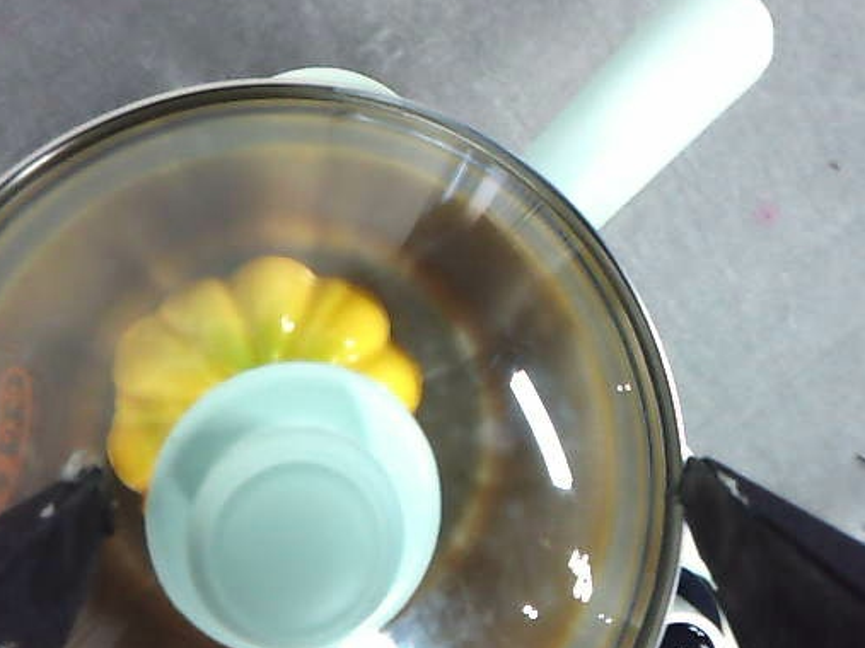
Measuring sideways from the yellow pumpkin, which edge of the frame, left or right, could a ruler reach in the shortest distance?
Left.
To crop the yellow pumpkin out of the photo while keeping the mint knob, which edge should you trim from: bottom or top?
Top.
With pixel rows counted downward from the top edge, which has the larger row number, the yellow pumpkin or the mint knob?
The mint knob.
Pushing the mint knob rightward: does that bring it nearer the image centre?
Yes.
